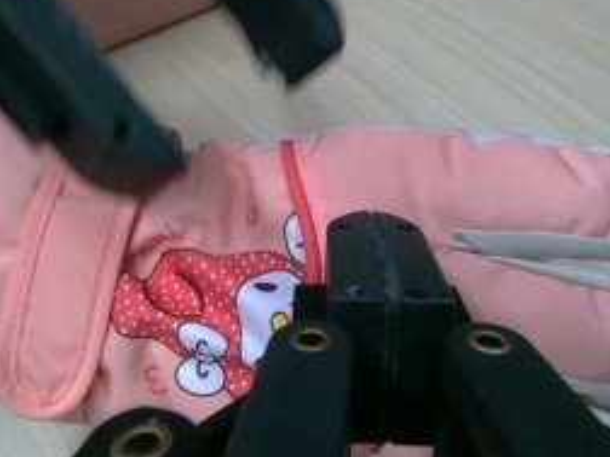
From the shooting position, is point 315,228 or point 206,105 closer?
point 315,228

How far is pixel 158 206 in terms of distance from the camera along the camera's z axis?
0.418 feet

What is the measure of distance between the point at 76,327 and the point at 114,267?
16 mm

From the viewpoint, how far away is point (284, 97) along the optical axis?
0.945ft

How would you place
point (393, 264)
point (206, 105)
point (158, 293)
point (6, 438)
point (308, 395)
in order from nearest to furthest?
point (308, 395) → point (393, 264) → point (158, 293) → point (6, 438) → point (206, 105)

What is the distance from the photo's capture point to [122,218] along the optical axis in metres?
0.126

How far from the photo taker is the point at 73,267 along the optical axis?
0.127 m

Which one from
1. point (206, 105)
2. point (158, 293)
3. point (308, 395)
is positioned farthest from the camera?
point (206, 105)

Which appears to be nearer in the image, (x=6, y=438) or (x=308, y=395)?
(x=308, y=395)

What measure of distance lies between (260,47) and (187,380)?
0.264 feet

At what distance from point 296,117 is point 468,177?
187mm

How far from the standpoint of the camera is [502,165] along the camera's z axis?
0.336 ft

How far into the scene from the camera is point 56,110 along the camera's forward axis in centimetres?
9.3

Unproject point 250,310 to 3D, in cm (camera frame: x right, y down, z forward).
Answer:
(-1.0, 1.5, 9.5)

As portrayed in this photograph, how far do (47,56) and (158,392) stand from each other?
6.6cm

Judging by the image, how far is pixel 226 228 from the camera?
11.7cm

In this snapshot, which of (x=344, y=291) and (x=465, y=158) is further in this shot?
(x=465, y=158)

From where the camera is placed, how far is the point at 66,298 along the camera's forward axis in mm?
127

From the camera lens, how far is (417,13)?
0.330 m

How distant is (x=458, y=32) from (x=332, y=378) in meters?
0.303

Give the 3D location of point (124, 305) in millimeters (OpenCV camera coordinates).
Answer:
(-43, 18, 126)

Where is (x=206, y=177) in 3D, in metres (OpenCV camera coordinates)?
(-0.023, -0.012, 0.124)

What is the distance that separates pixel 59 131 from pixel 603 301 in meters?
0.106
